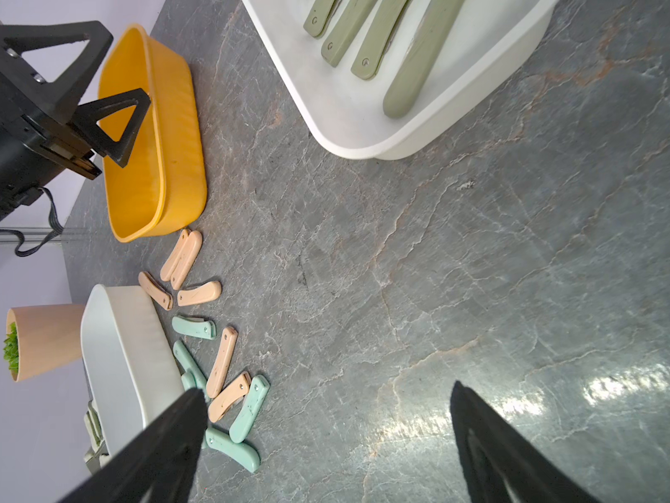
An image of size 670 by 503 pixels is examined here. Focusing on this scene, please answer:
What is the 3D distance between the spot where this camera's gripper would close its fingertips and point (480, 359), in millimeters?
148

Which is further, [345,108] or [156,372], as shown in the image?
[156,372]

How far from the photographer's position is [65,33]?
0.188 meters

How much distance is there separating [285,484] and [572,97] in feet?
1.291

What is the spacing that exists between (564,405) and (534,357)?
28mm

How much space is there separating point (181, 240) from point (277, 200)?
0.171 m

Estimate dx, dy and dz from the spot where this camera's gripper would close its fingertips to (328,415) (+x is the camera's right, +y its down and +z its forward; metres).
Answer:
(-0.003, 0.095, 0.174)

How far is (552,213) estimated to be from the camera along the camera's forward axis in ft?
0.576

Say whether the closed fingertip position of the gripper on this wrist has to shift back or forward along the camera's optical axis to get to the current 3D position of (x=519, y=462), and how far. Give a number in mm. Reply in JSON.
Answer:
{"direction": "back", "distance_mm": 29}

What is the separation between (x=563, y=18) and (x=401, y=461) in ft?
1.000

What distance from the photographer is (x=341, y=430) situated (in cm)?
26.3

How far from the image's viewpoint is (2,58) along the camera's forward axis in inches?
6.26

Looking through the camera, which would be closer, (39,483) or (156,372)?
(156,372)

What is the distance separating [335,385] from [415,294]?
11.4 cm

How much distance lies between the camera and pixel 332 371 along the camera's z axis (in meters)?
0.265

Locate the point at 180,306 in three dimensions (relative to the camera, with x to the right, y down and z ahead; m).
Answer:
(-0.218, 0.071, 0.388)

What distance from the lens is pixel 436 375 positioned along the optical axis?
0.216 m

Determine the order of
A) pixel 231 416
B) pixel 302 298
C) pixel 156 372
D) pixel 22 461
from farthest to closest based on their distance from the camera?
pixel 22 461, pixel 156 372, pixel 231 416, pixel 302 298

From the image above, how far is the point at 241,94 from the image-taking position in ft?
1.026

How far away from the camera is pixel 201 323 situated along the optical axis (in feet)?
1.181

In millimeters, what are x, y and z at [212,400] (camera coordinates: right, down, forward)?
(-159, 179, 363)

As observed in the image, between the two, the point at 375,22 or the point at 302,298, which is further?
the point at 302,298

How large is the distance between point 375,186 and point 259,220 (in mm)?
138

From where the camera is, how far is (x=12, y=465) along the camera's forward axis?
566 millimetres

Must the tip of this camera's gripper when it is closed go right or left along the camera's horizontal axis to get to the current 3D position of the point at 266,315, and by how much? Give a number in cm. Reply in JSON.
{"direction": "left", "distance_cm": 7.3}

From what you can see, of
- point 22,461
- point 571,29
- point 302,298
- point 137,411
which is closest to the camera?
point 571,29

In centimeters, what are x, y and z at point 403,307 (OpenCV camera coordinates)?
(5.4, 4.1, 22.7)
